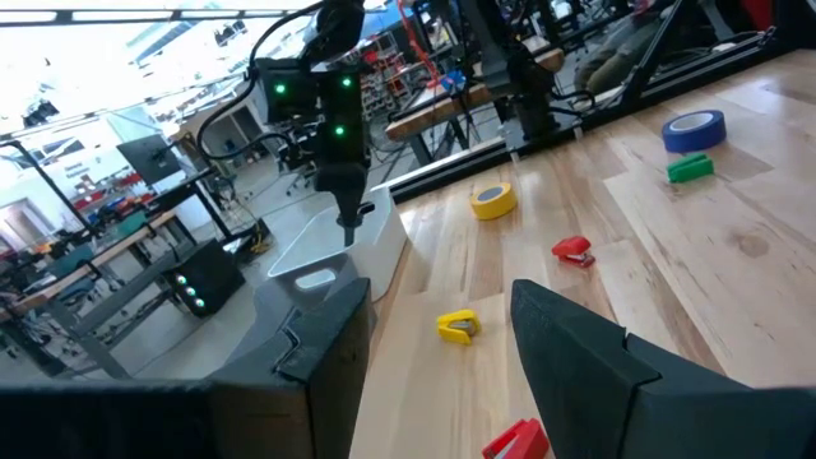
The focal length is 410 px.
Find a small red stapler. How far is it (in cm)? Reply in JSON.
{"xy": [570, 249], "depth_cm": 40.2}
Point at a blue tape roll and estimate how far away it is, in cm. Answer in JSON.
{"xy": [695, 129], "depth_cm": 46.7}
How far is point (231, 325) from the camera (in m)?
3.000
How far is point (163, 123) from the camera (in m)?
4.408
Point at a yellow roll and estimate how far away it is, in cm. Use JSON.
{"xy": [491, 202], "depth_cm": 56.3}
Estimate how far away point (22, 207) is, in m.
3.226
